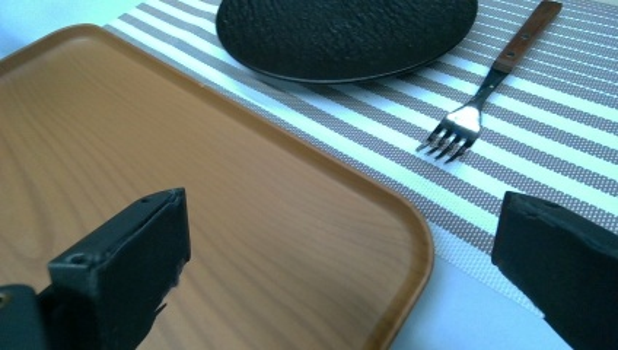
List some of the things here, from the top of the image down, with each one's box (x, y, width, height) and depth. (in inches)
- striped placemat: [106, 0, 512, 312]; 7.6 in
- black plate: [216, 0, 262, 83]; 10.0 in
- fork with wooden handle: [417, 1, 144, 162]; 7.8 in
- brown wooden tray: [0, 26, 433, 323]; 6.5 in

